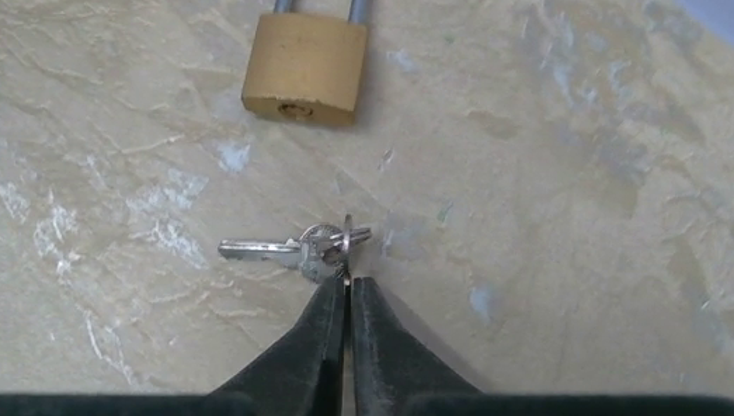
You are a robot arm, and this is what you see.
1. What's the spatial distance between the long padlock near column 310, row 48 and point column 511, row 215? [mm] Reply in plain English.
Straight-line distance, the long padlock near column 310, row 48 to point column 511, row 215: 70 mm.
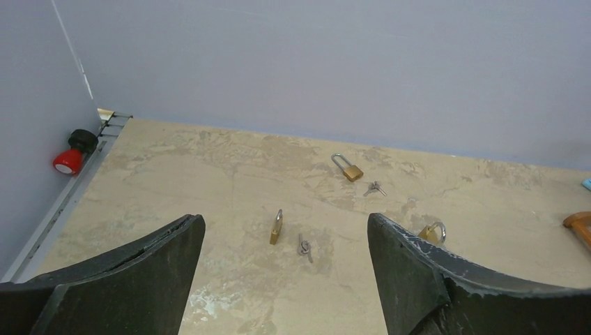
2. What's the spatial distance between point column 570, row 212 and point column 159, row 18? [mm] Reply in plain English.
Straight-line distance, point column 570, row 212 to point column 159, row 18: 856 mm.
